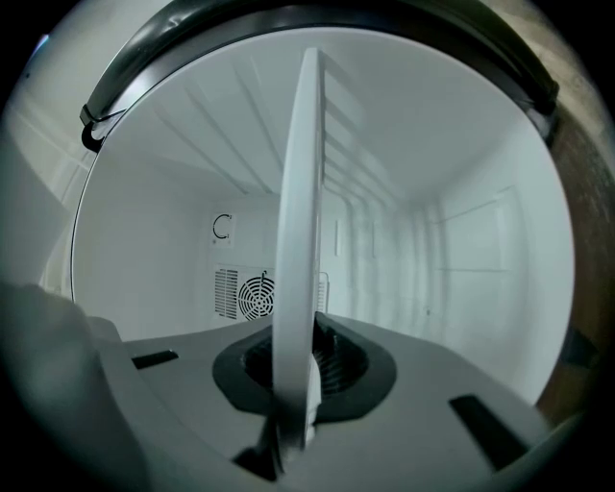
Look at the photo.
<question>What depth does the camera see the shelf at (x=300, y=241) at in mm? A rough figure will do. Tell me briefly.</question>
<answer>Roughly 60 millimetres from the viewpoint.</answer>
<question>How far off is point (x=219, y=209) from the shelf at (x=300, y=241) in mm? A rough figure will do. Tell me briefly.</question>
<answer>~271 millimetres</answer>
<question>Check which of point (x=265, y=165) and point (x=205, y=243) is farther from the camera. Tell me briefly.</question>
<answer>Point (x=205, y=243) is deeper.</answer>
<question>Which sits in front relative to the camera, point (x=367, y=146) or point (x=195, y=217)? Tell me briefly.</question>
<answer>Point (x=367, y=146) is the nearer one.</answer>
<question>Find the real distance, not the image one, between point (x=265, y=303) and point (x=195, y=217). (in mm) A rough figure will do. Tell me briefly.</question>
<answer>They're about 206 millimetres apart.</answer>
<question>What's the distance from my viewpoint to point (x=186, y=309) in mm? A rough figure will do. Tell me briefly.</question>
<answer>Its depth is about 211 millimetres.</answer>
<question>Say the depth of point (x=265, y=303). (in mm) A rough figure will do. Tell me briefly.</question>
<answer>Somewhere near 224 millimetres.</answer>
